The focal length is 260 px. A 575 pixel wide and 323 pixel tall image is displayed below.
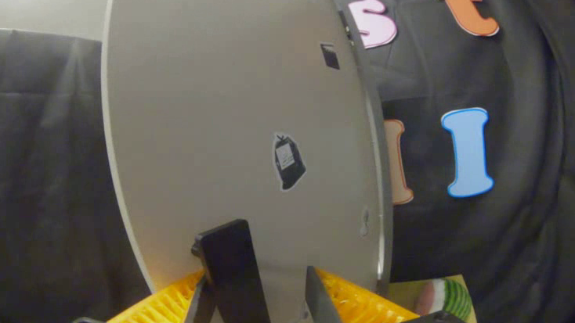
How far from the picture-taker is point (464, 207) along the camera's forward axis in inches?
28.66

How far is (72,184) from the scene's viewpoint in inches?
26.30

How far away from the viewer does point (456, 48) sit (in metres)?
0.648

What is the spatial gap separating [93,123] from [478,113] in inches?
53.96

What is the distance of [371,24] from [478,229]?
0.929 meters

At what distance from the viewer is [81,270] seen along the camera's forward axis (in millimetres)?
613

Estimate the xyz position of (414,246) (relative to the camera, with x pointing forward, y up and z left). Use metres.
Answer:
(0.845, -0.364, -0.490)

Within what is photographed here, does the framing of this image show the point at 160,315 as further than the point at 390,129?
No

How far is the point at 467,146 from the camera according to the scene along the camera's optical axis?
700mm

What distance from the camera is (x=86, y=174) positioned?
723 millimetres

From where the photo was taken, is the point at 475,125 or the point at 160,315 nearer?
the point at 160,315

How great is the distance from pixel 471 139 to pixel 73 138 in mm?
1384

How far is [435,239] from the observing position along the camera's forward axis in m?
0.797

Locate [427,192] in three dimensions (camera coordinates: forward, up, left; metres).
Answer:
(0.801, -0.117, -0.493)

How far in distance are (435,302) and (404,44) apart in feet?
3.041

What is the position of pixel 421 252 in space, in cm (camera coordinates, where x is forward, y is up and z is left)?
(82.8, -38.8, -52.2)

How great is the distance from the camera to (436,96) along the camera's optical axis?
73.1cm

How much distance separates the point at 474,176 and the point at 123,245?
1.304 meters

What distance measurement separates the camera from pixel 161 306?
9.5 cm

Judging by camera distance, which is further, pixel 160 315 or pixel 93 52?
pixel 93 52

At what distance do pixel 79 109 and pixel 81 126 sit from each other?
8.1 cm
